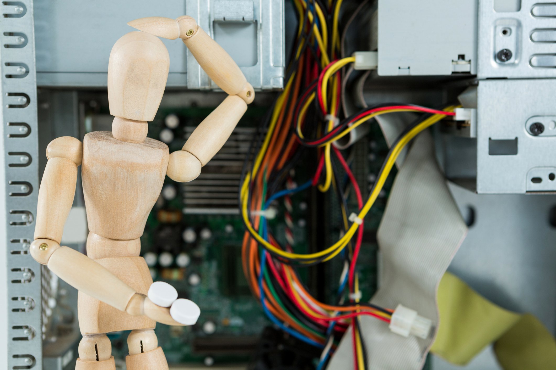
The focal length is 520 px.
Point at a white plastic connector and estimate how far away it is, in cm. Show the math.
Position in the image: (409, 323)
Opposite edges: (392, 317), (430, 330)
Size in the image = sqrt((430 - 392)^2 + (330 - 317)^2) = 40 px
Actual size: about 2.4 cm
Distance from the camera = focal length * actual size / size in the image = 520 * 2.4 / 40 = 31.2 cm
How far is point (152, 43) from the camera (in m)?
0.222
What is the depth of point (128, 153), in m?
0.229
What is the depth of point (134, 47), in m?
0.220
